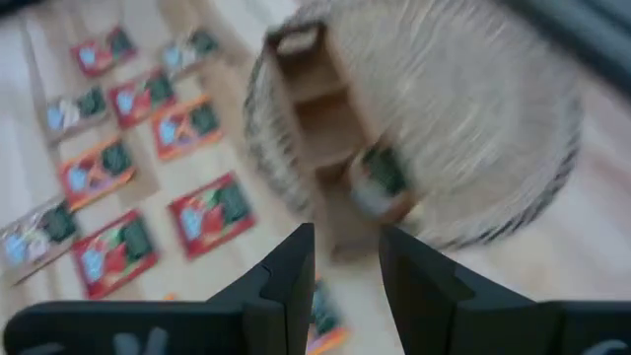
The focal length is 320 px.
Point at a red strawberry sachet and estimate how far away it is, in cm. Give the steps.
Location: (211, 212)
Opposite edges: (178, 232), (244, 199)
Span in pixels = √((244 - 178)² + (232 - 199)²) = 74 px
Real span ≈ 7.4 cm
Distance from the camera = focal length · real span / span in pixels = 320 · 7.4 / 74 = 32.0 cm
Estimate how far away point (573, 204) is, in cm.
31.1
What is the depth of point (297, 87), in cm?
37.5
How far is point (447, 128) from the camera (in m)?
0.348
